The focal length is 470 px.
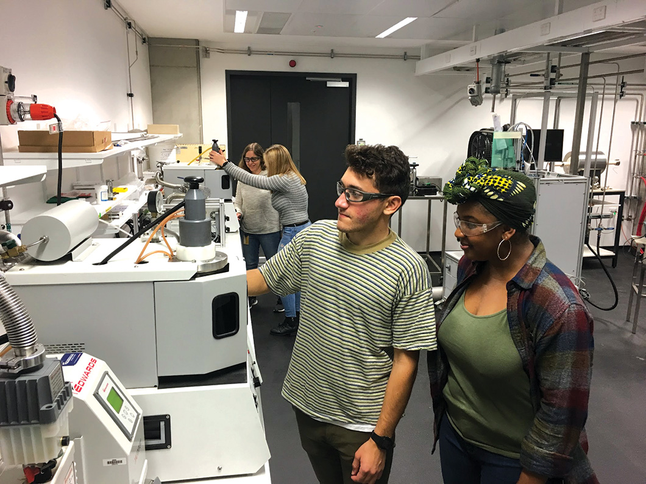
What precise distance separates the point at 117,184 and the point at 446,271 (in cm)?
276

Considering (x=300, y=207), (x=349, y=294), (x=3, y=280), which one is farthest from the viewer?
(x=300, y=207)

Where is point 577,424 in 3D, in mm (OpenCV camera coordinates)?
(594, 425, 1090)

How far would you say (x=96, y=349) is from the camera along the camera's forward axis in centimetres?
110

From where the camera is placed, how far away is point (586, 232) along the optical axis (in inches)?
212

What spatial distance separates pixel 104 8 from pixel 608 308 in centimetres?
487

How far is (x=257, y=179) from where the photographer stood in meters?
3.12

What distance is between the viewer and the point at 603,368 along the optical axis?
3.28m

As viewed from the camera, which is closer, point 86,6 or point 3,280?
point 3,280

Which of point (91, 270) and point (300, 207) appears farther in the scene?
point (300, 207)

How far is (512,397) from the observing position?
3.87ft

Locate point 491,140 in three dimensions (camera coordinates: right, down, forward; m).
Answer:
(1.53, -0.92, 4.23)

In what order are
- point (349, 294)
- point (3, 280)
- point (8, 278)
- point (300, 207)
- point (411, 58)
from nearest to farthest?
point (3, 280)
point (8, 278)
point (349, 294)
point (300, 207)
point (411, 58)

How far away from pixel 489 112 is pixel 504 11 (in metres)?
2.60

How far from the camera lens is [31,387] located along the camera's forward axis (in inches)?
26.1

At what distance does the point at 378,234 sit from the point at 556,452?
674 mm

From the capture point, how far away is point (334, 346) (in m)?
1.27

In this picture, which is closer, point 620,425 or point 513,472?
point 513,472

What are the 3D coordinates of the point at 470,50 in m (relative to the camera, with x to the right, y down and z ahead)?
(1.35, -1.76, 4.29)

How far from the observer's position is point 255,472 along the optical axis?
1.20 metres

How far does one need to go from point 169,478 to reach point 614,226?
6.81m

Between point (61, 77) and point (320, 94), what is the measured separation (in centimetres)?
383

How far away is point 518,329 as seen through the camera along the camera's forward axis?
1.13 meters
